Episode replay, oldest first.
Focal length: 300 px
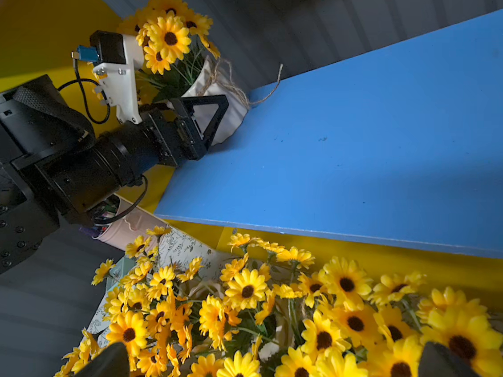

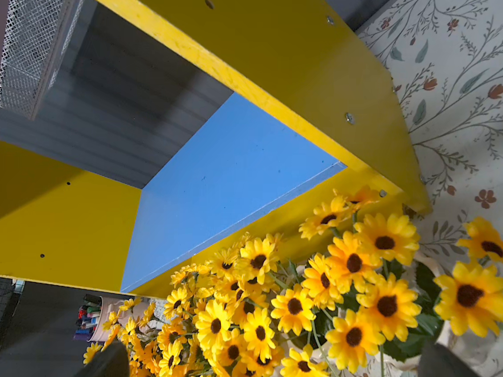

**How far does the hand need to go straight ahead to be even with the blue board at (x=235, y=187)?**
Approximately 0.249 m

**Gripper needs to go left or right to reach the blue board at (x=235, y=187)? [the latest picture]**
Left

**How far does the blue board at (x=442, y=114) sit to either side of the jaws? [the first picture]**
Right: 0.127 m

